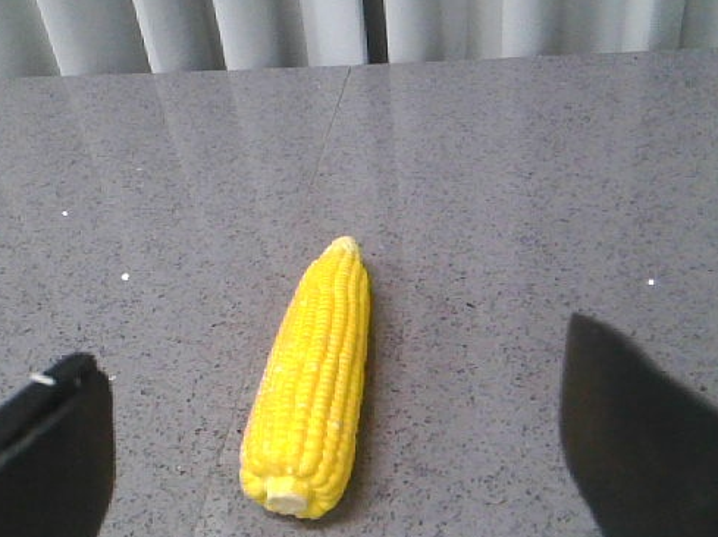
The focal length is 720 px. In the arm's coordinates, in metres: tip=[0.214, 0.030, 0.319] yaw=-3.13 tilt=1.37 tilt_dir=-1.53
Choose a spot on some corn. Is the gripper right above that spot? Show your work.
Corn: pixel (297, 449)
Going straight down, the gripper lands: below the picture
Error right in the picture: about -0.042 m
Error up in the picture: about 0.123 m
Picture right, in the arm's axes = (cos(yaw), sin(yaw)) = (cos(-3.13), sin(-3.13)) = (-1.000, -0.012)
Picture up, in the arm's axes = (-sin(yaw), cos(yaw)) = (0.012, -1.000)
Move = error right * picture right + error up * picture up = -0.042 * (-1.000, -0.012) + 0.123 * (0.012, -1.000) = (0.043, -0.122) m
Goal = tip + move = (0.214, 0.030) + (0.043, -0.122) = (0.257, -0.092) m
Distance to move = sqrt(0.043^2 + (-0.122)^2) = 0.129 m
Lined up (within 0.02 m)? 0.129 >= 0.02, so no
